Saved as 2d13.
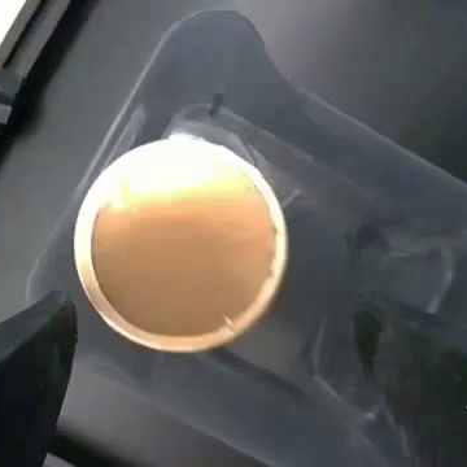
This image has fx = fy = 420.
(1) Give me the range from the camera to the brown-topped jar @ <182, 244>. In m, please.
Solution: 0.117 m.
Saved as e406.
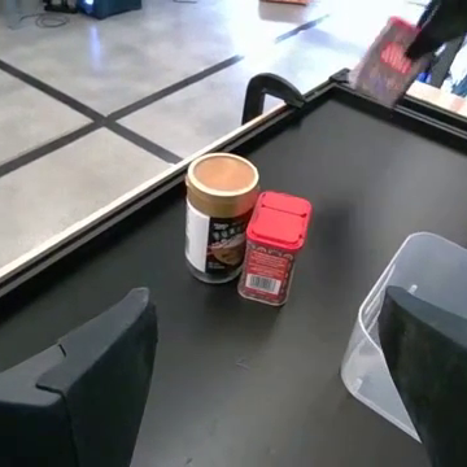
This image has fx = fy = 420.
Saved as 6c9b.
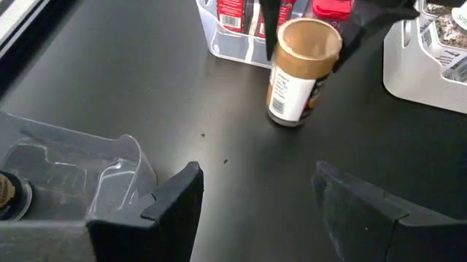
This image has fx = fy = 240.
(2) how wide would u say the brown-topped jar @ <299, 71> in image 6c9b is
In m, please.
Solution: 0.052 m.
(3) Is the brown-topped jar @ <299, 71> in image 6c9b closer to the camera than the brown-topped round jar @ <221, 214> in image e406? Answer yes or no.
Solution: Yes.
